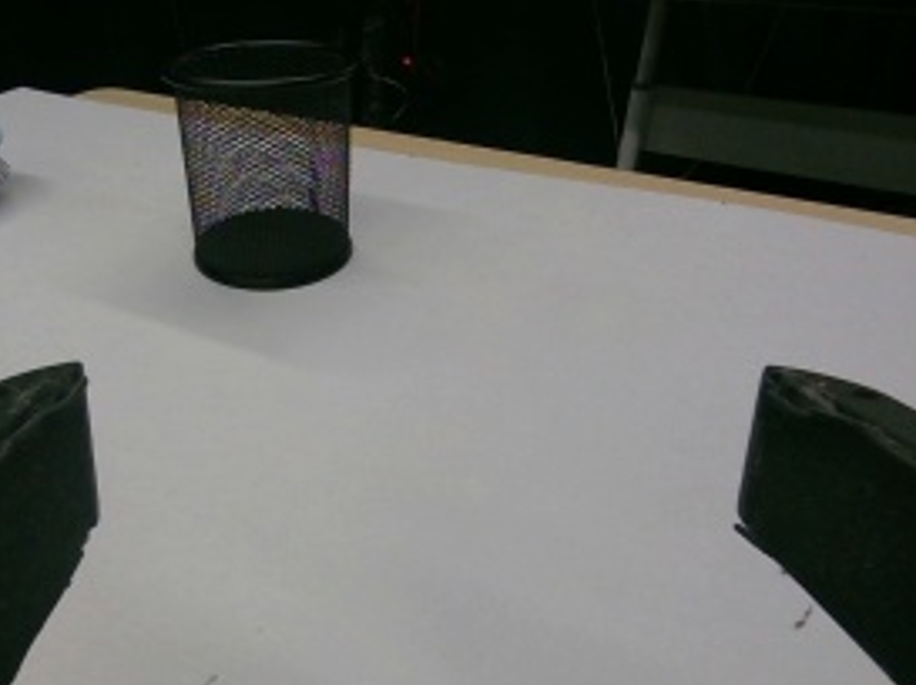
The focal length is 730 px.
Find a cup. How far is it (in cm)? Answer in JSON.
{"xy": [260, 88], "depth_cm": 29.8}
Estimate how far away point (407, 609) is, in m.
0.203
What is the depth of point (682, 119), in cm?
156.7
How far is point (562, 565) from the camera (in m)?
0.214
